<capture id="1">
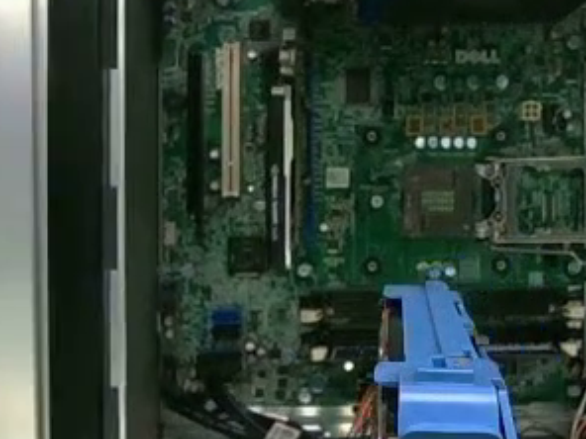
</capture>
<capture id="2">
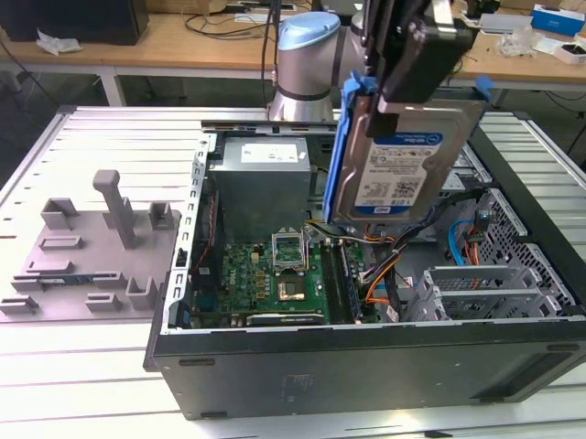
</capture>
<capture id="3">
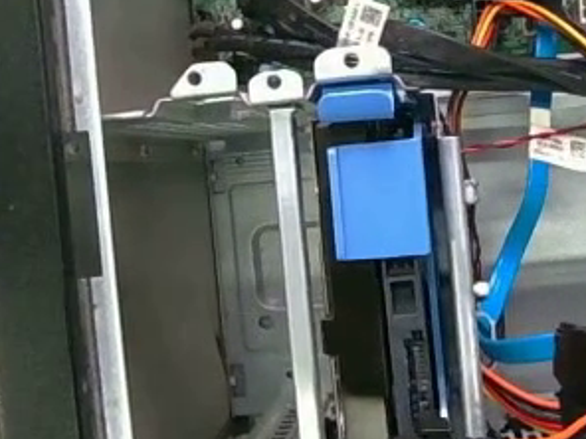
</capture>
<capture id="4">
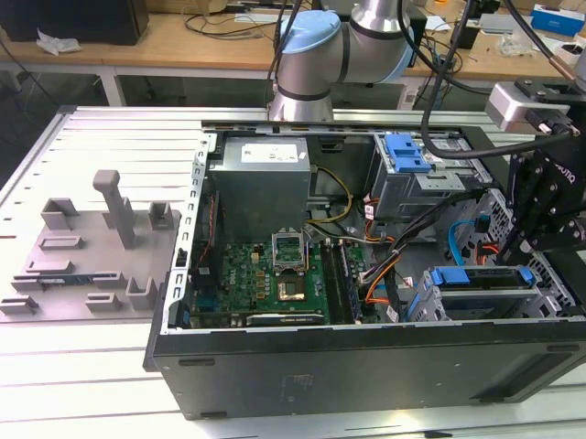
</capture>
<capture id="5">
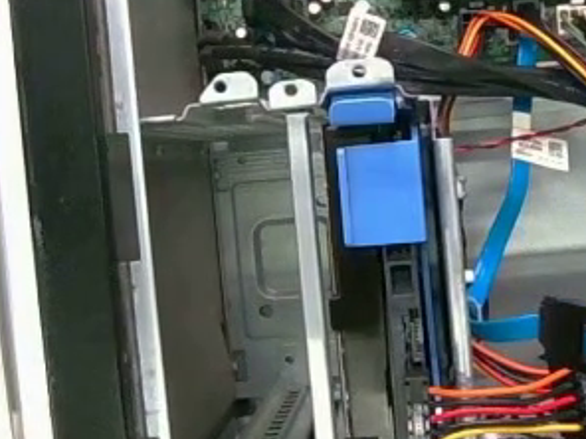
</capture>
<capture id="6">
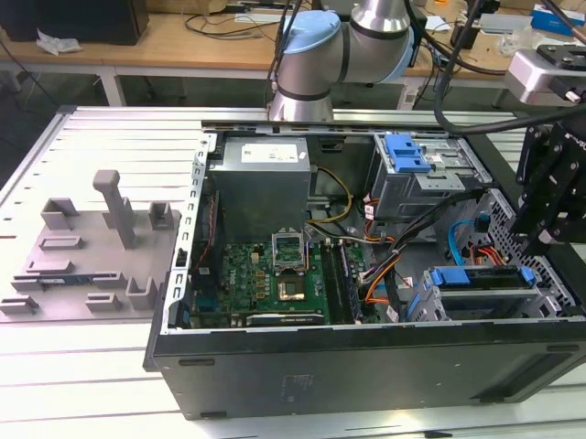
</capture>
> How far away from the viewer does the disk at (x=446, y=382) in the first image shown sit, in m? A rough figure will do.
0.14
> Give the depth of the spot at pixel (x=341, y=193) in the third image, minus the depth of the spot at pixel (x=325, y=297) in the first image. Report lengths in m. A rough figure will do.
-0.27
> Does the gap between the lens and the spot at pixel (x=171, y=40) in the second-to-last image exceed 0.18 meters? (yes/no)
Yes
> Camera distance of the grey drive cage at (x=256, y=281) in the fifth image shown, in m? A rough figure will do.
0.37
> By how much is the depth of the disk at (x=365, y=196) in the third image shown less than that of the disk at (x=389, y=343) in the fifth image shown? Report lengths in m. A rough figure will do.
0.03
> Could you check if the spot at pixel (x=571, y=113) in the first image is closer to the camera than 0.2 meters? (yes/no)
No
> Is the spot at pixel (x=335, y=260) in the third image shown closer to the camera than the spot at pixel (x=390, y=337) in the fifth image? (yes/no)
Yes
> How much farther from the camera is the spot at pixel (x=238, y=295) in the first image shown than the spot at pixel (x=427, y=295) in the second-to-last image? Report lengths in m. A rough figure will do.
0.25
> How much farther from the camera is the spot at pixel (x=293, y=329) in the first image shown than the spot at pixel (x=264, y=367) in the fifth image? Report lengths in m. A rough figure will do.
0.09
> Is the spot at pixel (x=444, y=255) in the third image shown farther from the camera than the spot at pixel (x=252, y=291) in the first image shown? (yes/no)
No
